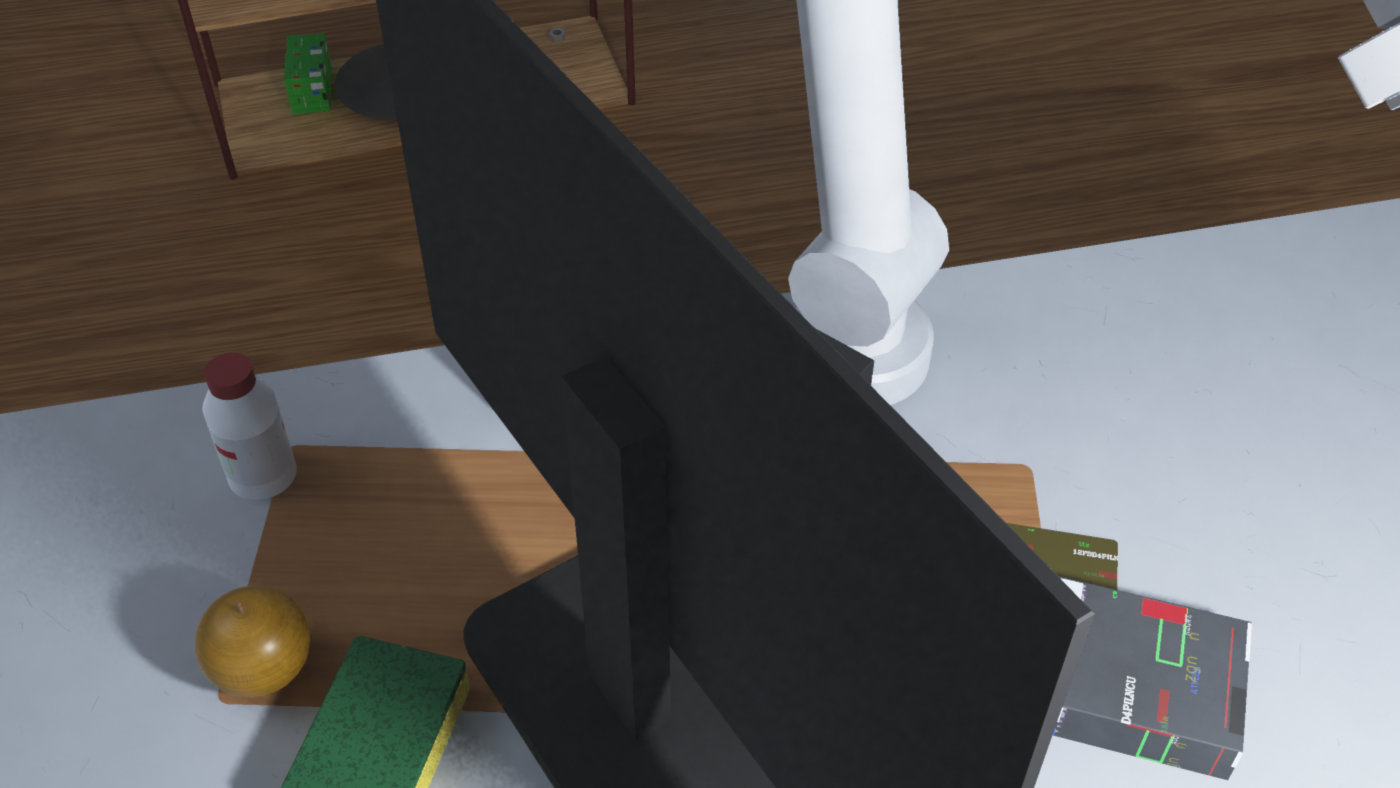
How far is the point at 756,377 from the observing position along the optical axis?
1.993ft

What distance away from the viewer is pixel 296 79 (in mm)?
2535

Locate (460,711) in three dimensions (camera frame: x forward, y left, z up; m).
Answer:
(0.932, 0.147, -0.194)

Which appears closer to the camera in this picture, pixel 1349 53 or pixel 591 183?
pixel 591 183

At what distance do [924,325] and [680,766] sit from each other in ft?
1.259

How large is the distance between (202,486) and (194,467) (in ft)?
0.063

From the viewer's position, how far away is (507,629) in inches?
37.77

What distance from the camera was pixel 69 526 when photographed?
40.36 inches

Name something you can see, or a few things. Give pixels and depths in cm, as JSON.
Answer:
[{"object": "bottle", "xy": [247, 428], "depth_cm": 98.8}]

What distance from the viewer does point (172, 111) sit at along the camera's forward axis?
260.6 cm

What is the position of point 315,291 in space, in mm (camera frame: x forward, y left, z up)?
(2312, 584, 156)

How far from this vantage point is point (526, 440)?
0.941 m

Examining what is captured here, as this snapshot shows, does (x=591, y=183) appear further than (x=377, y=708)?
No

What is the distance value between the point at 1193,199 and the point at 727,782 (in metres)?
1.839

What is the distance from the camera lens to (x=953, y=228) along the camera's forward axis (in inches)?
95.03

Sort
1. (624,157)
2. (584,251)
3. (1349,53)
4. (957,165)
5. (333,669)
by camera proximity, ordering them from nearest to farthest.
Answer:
(624,157) → (584,251) → (1349,53) → (333,669) → (957,165)

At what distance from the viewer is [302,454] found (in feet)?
3.502

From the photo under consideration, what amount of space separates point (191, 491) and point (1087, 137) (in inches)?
74.45
